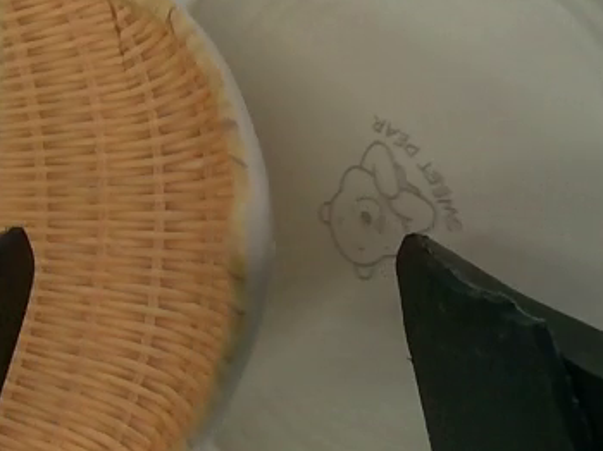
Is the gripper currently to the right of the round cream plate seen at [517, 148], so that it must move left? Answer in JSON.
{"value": false}
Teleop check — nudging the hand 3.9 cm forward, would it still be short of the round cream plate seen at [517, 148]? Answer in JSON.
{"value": true}
